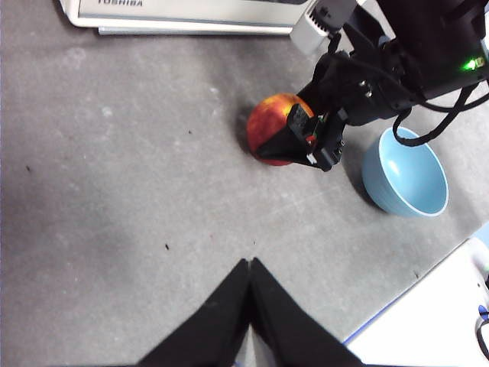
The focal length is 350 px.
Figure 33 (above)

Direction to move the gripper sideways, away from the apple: left.
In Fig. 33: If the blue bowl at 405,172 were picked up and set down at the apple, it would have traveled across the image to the left.
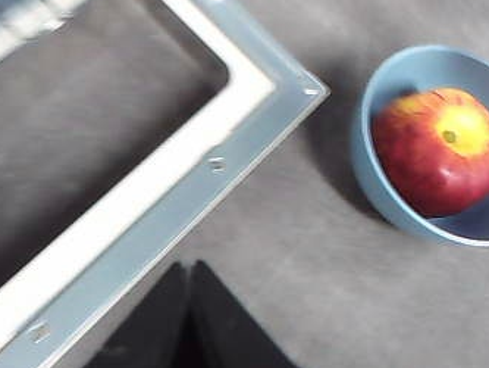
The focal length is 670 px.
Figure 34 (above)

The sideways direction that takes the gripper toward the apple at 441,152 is right.
